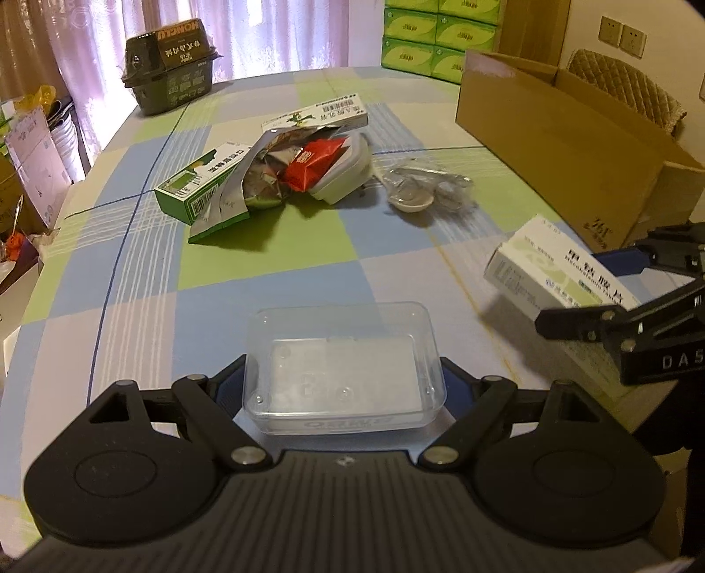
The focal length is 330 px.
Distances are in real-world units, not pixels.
Pixel [199, 257] and pixel [352, 22] are 147.0 cm apart.
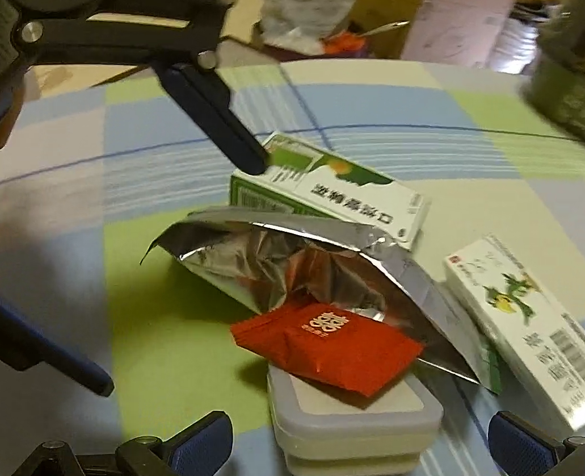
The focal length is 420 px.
Pixel [497, 141] and pixel [510, 449] are 33.5 cm apart.
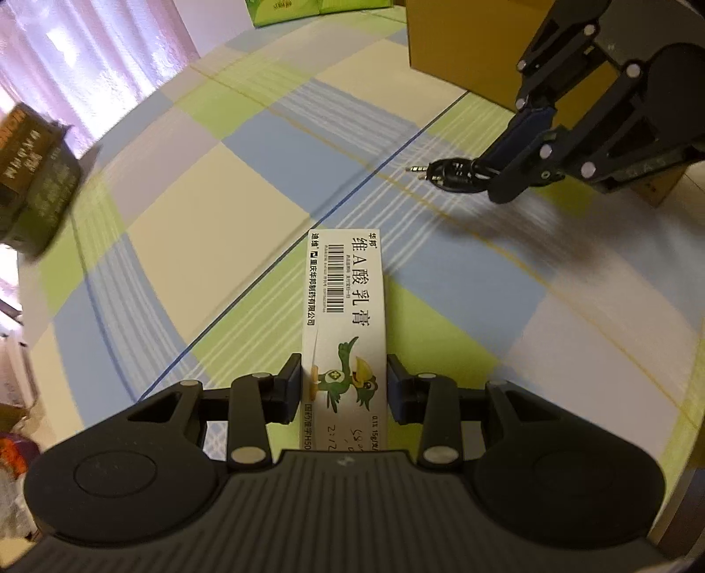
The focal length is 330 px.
Pixel [509, 344] and pixel [595, 122] are 15.0 cm apart.
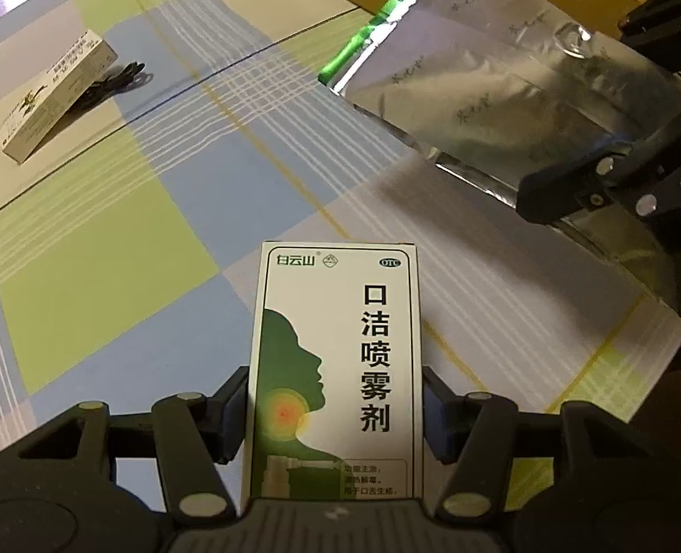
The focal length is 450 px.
Pixel [256, 3] and pixel [44, 394] are 39.5 cm apart.
